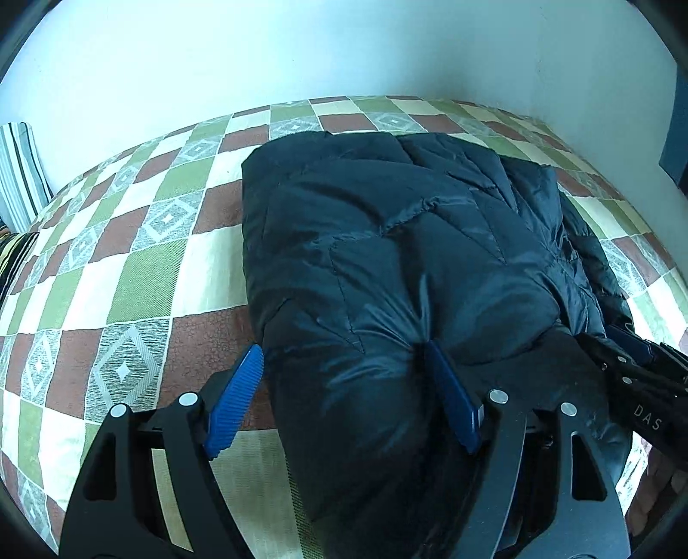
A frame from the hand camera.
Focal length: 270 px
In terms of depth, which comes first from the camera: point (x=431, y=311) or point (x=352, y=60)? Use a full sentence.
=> Between point (x=431, y=311) and point (x=352, y=60), the lens is nearest to point (x=431, y=311).
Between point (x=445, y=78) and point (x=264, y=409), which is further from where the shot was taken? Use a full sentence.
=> Of point (x=264, y=409) and point (x=445, y=78), the one sitting further away is point (x=445, y=78).
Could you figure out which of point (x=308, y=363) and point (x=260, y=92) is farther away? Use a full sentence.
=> Of point (x=308, y=363) and point (x=260, y=92), the one with the larger depth is point (x=260, y=92).
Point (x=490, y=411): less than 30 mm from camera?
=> No
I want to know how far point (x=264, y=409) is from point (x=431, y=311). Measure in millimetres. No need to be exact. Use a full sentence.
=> In the real scene, point (x=264, y=409) and point (x=431, y=311) are separated by 116 mm, point to point.
